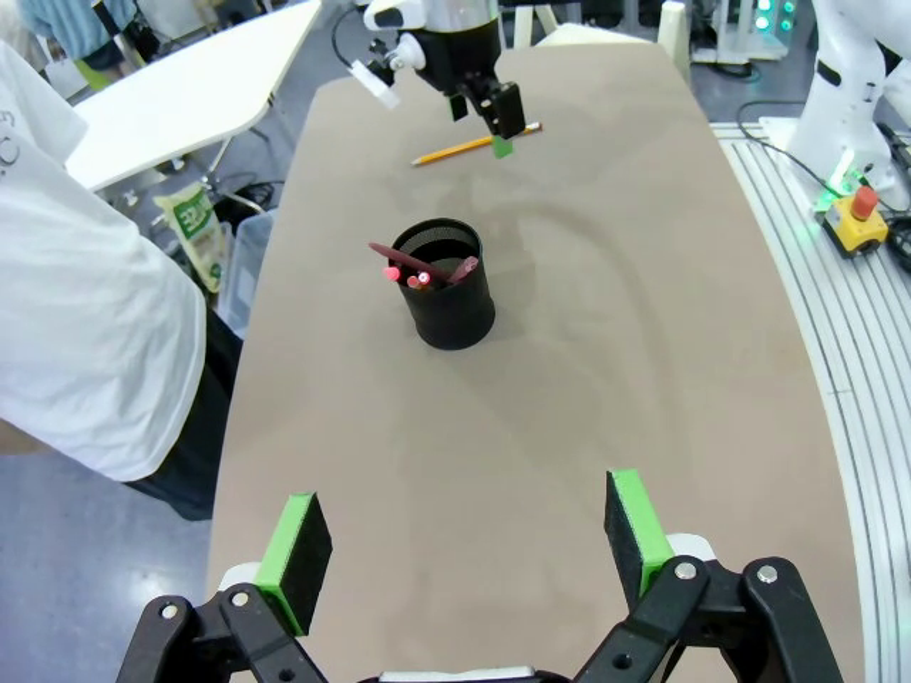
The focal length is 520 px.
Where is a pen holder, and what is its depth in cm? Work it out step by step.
Pixel: (453, 313)
Edges: (430, 219), (458, 347)
Size in the image = √((458 - 430)² + (347 - 219)²) = 131 px
Actual size ≈ 12.5 cm
Depth = focal length · actual size / size in the image = 520 · 12.5 / 131 = 49.6 cm
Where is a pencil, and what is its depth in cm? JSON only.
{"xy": [422, 160], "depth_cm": 64.9}
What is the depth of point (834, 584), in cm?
32.6
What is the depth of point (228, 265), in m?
1.79
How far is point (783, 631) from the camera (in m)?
0.07
